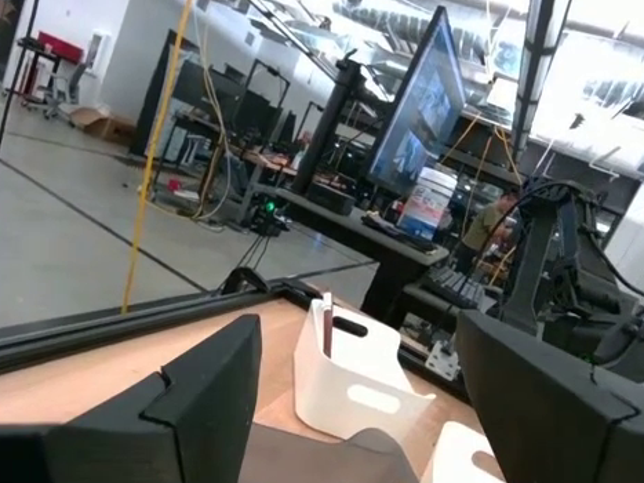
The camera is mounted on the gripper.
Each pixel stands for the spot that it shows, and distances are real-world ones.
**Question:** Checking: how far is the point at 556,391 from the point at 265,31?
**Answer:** 591cm.

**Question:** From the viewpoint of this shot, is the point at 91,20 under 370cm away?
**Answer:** No.

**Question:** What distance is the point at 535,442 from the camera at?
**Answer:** 7cm.

